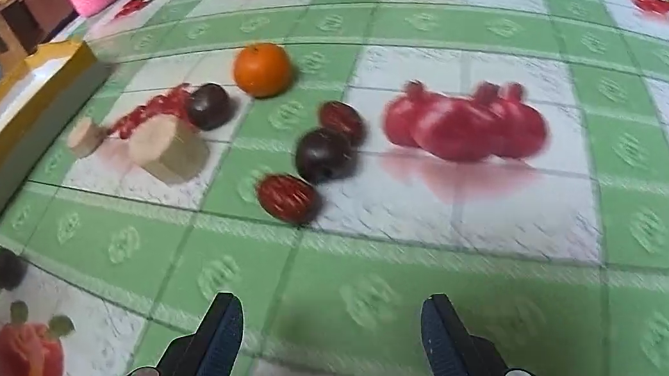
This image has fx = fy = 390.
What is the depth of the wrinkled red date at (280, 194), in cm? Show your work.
Real size ~ 3.0 cm
Edge pixels: (258, 183), (316, 212)
Apparent size = sqrt((316 - 258)**2 + (212 - 183)**2) = 65 px
Depth = focal length * real size / apparent size = 390 * 3.0 / 65 = 18.0 cm
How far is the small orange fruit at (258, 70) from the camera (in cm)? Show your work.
Real size ~ 3.6 cm
Edge pixels: (232, 70), (293, 70)
Apparent size = 293 - 232 = 61 px
Depth = focal length * real size / apparent size = 390 * 3.6 / 61 = 23.0 cm
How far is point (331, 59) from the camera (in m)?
0.244
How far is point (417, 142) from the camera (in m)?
0.191
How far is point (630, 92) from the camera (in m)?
0.181
